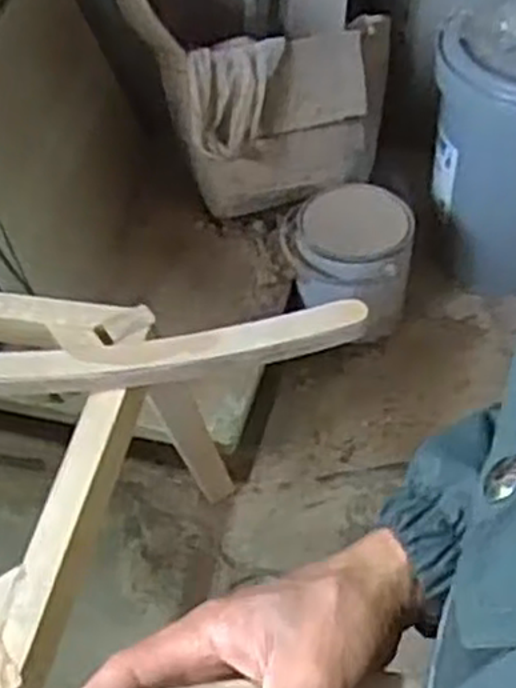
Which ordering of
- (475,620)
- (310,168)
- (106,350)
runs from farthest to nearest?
(310,168) → (106,350) → (475,620)

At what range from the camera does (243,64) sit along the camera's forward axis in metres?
1.379

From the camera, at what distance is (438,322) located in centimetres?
159.4

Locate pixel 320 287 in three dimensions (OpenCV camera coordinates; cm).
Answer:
(9.5, -8.6, 142.6)

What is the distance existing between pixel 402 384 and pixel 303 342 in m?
0.552

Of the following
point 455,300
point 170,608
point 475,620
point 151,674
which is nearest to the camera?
point 475,620

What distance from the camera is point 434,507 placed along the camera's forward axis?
0.436 m

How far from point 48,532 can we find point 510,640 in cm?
66.1

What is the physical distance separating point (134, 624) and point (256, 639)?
0.807 meters

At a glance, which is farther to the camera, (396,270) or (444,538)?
(396,270)

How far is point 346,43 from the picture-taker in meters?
1.428

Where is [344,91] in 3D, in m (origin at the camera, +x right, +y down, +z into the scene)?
(0.133, -0.392, 1.464)

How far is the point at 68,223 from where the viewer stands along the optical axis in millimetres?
1374

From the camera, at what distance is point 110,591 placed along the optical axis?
1170 mm

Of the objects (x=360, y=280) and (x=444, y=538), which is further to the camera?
(x=360, y=280)

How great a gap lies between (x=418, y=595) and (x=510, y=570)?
0.220 m

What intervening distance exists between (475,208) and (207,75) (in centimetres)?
52.2

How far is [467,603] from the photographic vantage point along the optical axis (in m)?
0.221

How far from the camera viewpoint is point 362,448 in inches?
54.01

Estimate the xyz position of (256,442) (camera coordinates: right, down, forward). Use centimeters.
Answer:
(-0.3, 14.9, 138.6)

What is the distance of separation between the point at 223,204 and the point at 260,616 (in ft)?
3.680

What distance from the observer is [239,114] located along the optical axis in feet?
4.627
